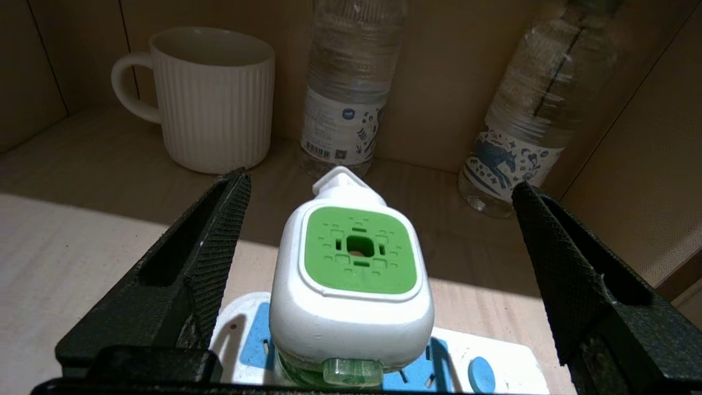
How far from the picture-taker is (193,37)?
30.5 cm

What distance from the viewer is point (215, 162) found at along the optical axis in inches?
11.88

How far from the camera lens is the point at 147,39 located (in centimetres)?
33.4

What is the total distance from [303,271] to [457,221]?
0.251 meters

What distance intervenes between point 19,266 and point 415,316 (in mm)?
240

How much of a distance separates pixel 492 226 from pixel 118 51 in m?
0.387

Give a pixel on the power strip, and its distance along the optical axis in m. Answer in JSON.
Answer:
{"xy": [495, 358], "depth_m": 0.184}

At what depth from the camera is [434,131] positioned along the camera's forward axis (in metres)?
0.363

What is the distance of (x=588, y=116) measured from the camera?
312 millimetres

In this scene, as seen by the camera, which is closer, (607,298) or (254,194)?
(607,298)

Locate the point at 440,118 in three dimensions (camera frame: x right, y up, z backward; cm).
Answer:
(8.8, 7.8, -35.6)

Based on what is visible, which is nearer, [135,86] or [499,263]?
[499,263]

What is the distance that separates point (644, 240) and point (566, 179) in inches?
4.39

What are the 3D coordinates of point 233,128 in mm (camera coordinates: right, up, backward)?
(-95, 56, -290)

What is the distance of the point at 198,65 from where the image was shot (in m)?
0.253

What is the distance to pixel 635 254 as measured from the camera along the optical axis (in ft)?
0.810

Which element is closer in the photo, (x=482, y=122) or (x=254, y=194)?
(x=254, y=194)

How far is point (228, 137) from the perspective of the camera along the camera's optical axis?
0.292 meters
